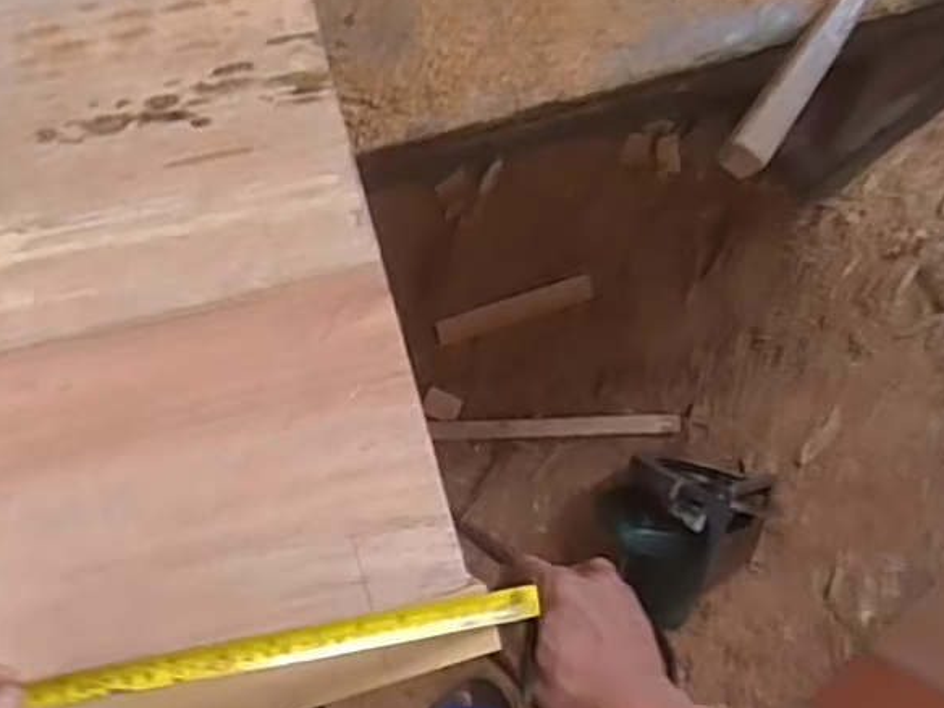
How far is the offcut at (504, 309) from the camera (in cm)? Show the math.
Opposite edges: (436, 336), (592, 284)
Real span ≈ 21.5 cm
Span in the image = sqrt((592 - 436)^2 + (336 - 284)^2) = 164 px
Focal length ≈ 940 px
Depth = focal length * real span / span in the image = 940 * 21.5 / 164 = 123.2 cm
